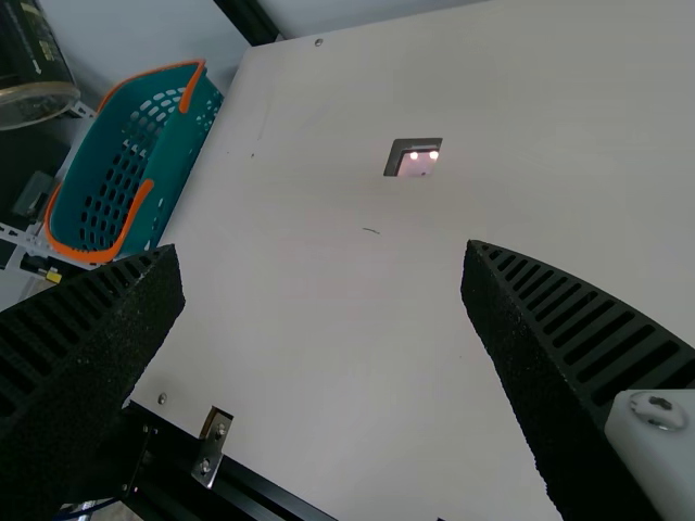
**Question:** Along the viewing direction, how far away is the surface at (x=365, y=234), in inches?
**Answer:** 19.1 inches

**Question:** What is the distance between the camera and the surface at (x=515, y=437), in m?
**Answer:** 0.340 meters

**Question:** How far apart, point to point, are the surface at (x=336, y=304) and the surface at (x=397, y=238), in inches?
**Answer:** 3.9 inches

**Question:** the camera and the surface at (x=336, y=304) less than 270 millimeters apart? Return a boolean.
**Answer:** False

